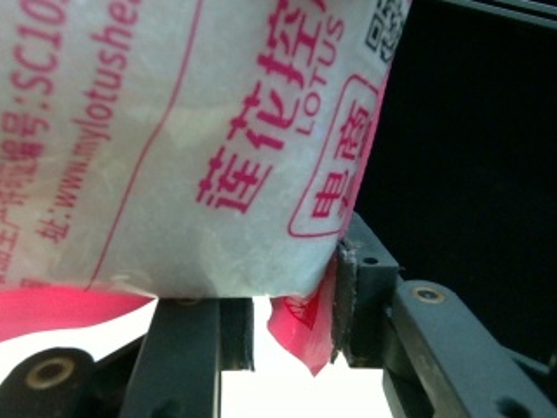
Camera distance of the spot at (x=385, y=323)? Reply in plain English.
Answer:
The camera is separated from the spot at (x=385, y=323) by 7.9 cm.
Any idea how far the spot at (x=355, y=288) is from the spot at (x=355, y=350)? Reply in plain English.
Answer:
The spot at (x=355, y=350) lies at a distance from the spot at (x=355, y=288) of about 1.6 cm.
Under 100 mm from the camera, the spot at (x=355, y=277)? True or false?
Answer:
True
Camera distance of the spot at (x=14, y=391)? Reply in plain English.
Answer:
The spot at (x=14, y=391) is at a depth of 5.1 cm.
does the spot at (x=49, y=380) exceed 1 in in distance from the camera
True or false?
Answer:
True
